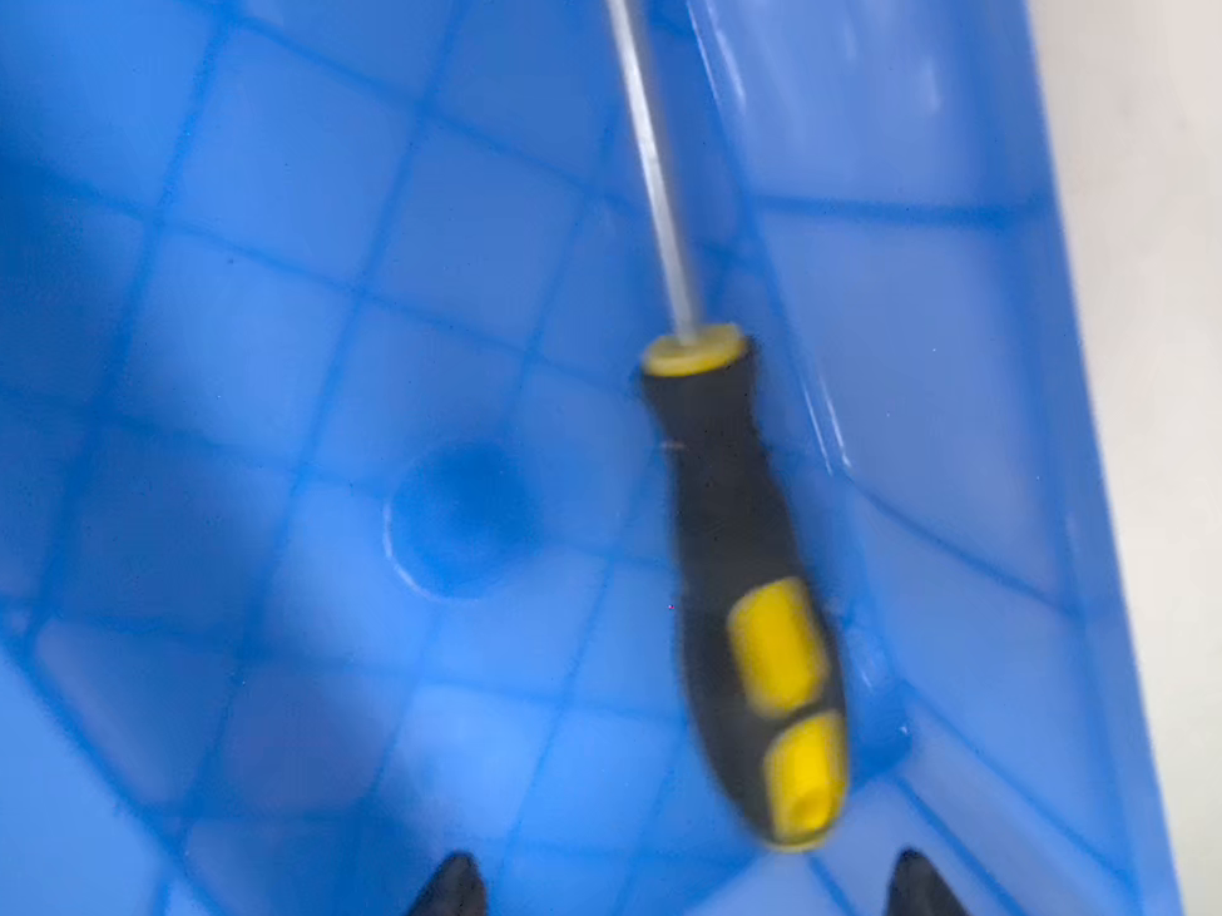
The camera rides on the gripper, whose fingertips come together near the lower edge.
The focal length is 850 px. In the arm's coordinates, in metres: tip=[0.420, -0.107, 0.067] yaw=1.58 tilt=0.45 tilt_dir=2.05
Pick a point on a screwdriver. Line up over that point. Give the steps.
Screwdriver: pixel (738, 572)
Spot straight below the gripper: (548, 662)
Error right in the image ~ 0.025 m
Error up in the image ~ 0.019 m
Image right, in the arm's axes = (cos(yaw), sin(yaw)) = (cos(1.58), sin(1.58)) = (-0.009, 1.000)
Image up, in the arm's axes = (-sin(yaw), cos(yaw)) = (-1.000, -0.009)
Move = error right * image right + error up * image up = 0.025 * (-0.009, 1.000) + 0.019 * (-1.000, -0.009) = (-0.019, 0.025) m
Target = tip + move = (0.420, -0.107) + (-0.019, 0.025) = (0.401, -0.082) m
Length of the move = sqrt((-0.019)**2 + 0.025**2) = 0.031 m
Lined up already (within 0.02 m)? 0.031 >= 0.02, so no
